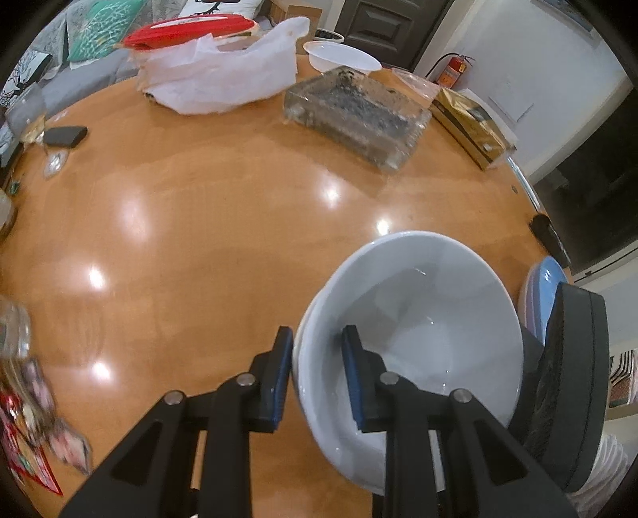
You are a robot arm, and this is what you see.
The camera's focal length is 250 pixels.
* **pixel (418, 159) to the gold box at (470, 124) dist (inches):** 6.1
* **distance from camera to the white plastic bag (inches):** 6.7
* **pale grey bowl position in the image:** (418, 329)
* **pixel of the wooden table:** (192, 247)
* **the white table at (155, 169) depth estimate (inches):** Not visible
